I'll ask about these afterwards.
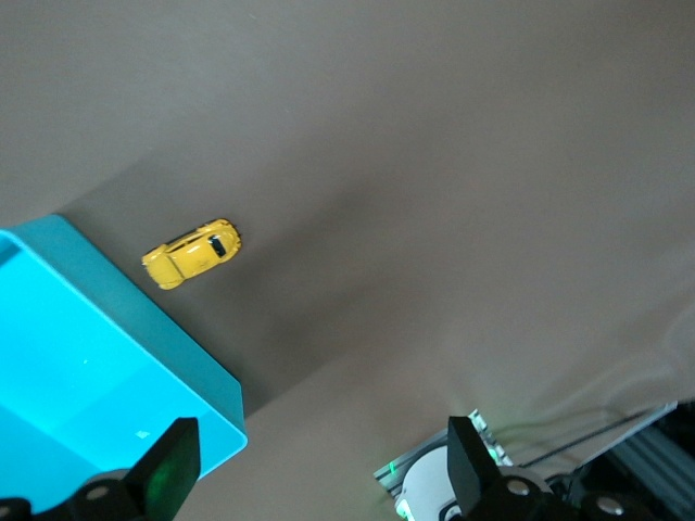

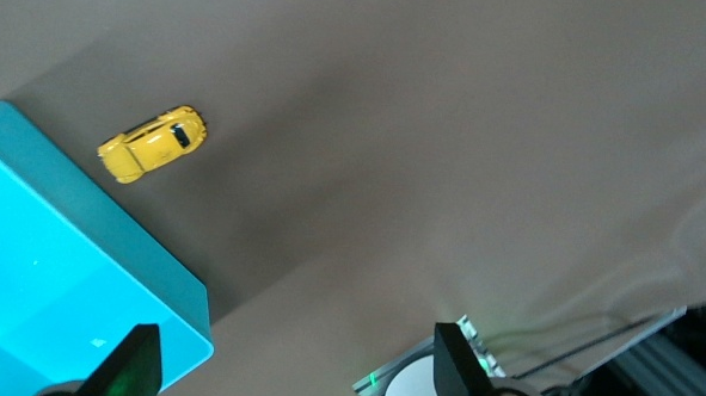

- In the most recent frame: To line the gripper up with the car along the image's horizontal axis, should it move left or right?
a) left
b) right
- a
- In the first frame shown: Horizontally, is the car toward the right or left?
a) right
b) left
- b
